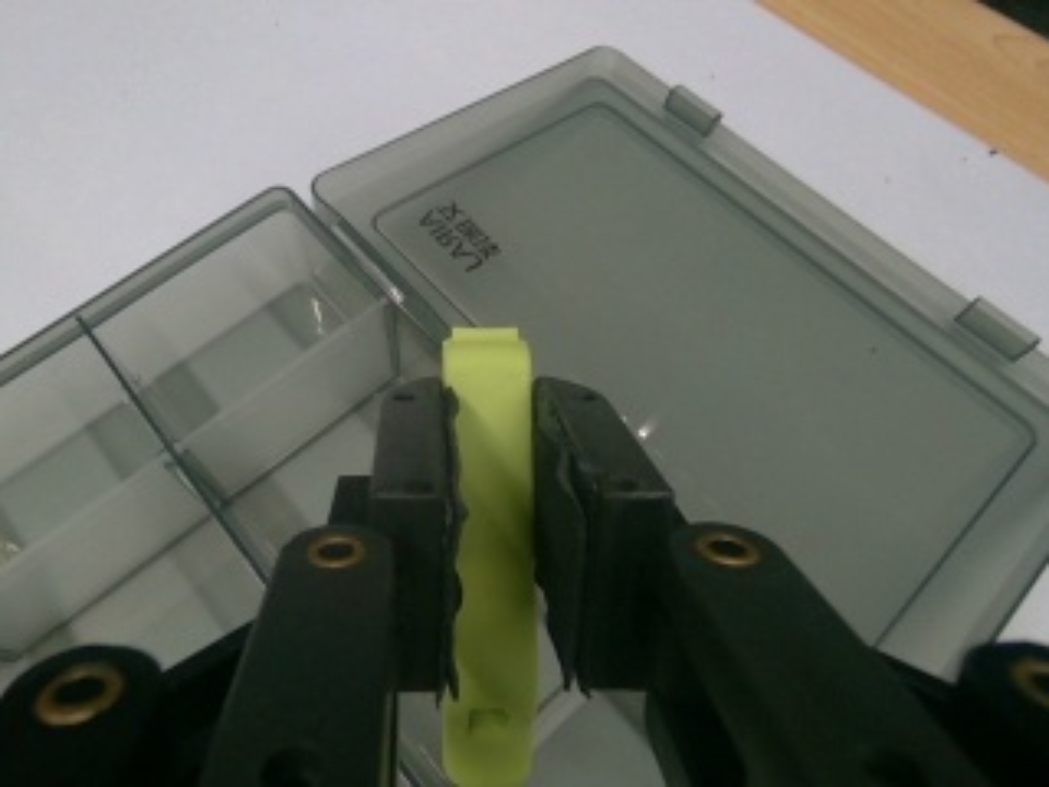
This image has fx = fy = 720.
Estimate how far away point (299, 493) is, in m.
0.20
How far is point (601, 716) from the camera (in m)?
0.17
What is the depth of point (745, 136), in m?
0.26
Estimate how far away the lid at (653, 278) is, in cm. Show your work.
True span ≈ 21.6 cm
Opposite edges: (437, 124), (1046, 557)
Span in pixels = √((1046 - 437)² + (557 - 124)²) = 747 px
Distance from the camera = focal length · true span / span in pixels = 720 · 21.6 / 747 = 20.8 cm
